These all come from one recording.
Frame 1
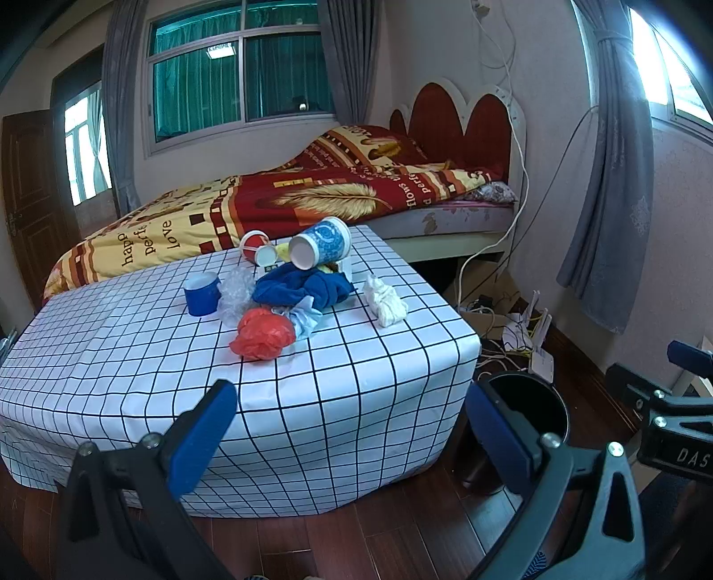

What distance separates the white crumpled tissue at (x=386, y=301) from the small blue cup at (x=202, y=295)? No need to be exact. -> 30 centimetres
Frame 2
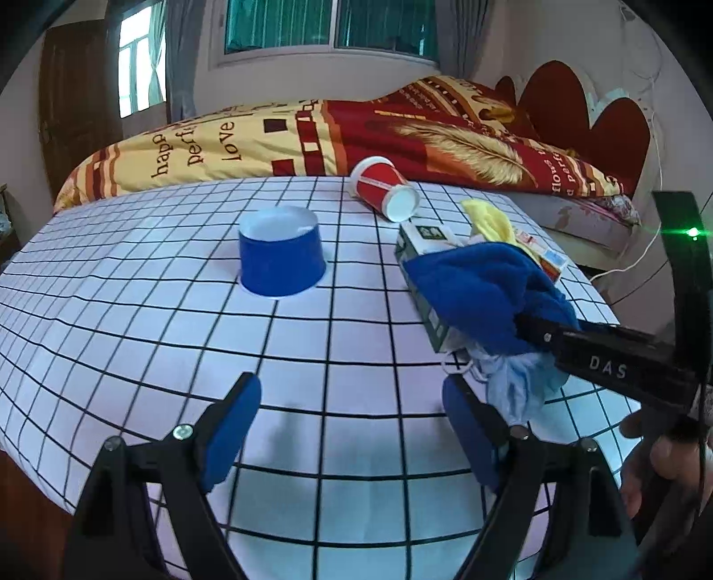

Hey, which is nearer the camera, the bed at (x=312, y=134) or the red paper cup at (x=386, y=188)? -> The red paper cup
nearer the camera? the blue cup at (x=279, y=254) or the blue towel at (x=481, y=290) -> The blue towel
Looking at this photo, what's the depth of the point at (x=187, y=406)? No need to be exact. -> 14 centimetres
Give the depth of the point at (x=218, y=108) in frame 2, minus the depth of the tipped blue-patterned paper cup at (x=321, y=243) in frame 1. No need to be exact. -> 102 centimetres
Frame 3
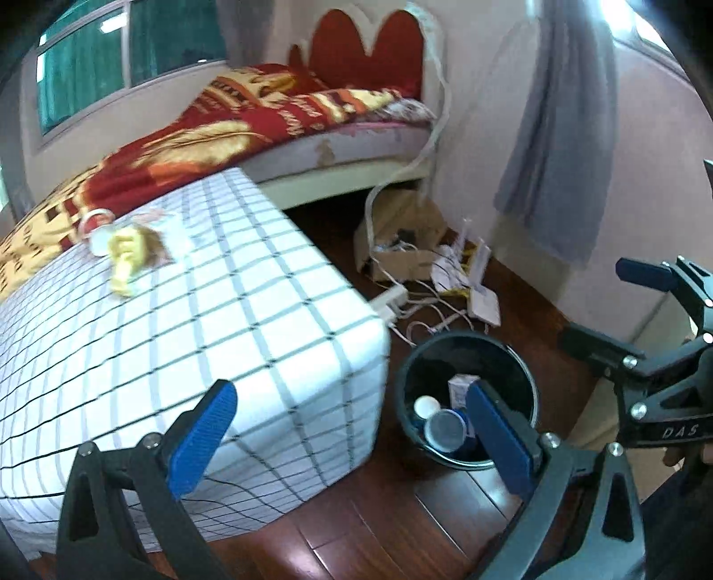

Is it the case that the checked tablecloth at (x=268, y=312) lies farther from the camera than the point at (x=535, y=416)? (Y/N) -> N
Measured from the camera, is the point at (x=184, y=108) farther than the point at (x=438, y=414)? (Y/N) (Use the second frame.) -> Y
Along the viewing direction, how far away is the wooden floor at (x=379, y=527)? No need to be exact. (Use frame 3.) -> 40 centimetres
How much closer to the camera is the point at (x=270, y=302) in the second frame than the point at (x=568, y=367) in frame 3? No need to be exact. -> 41 centimetres
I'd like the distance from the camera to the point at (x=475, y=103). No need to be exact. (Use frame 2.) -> 97 centimetres
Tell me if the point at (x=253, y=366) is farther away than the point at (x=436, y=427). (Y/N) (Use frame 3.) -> N
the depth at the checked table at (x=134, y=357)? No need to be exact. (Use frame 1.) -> 33 centimetres
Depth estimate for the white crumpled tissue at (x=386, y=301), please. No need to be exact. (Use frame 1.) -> 38 centimetres
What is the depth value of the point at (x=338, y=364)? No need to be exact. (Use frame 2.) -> 18 centimetres
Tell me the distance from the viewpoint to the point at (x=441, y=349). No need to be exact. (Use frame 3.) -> 45 centimetres
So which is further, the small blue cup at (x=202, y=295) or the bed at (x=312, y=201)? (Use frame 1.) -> The bed
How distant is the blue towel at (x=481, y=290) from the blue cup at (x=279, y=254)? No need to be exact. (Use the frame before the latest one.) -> 15 centimetres
